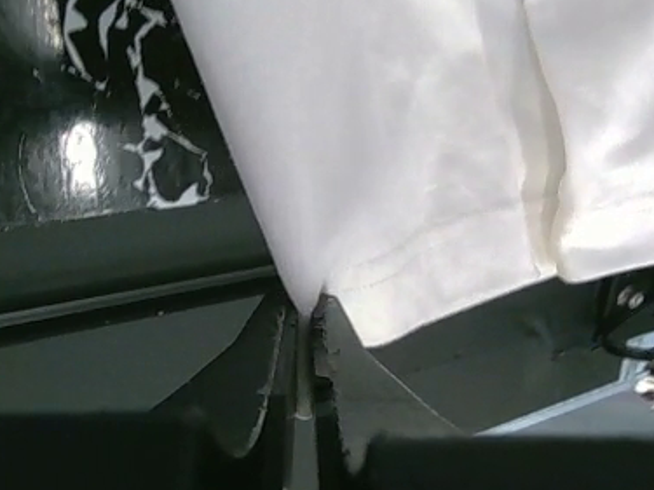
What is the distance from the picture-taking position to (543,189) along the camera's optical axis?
205mm

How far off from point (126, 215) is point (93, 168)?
0.02m

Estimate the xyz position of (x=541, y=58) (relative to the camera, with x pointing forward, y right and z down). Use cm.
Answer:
(21.6, 6.8, -6.0)

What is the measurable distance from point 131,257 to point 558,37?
16.7 centimetres

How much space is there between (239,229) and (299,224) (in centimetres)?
13.3

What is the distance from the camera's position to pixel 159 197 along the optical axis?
247mm

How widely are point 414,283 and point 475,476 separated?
133mm

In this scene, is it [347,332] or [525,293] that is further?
[525,293]

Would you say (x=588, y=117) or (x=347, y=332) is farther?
(x=588, y=117)

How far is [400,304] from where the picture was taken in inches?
6.70

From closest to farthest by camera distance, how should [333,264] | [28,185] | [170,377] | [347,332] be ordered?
[347,332] → [333,264] → [28,185] → [170,377]

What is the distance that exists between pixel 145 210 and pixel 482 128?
12.3 cm

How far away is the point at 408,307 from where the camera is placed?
6.80 inches

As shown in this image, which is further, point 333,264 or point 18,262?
point 18,262

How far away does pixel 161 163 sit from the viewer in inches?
9.52

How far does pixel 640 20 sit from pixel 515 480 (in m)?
0.21

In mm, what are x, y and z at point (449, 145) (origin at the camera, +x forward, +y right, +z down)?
(187, 33, -27)

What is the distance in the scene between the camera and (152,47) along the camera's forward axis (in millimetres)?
224

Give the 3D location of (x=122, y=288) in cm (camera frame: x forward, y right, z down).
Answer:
(25.6, -7.7, 1.6)

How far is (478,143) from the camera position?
19.3 cm

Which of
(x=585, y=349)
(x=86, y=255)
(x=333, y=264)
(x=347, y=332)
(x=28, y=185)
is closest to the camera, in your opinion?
(x=347, y=332)

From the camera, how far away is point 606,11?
0.701 feet

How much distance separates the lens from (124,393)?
0.27 metres
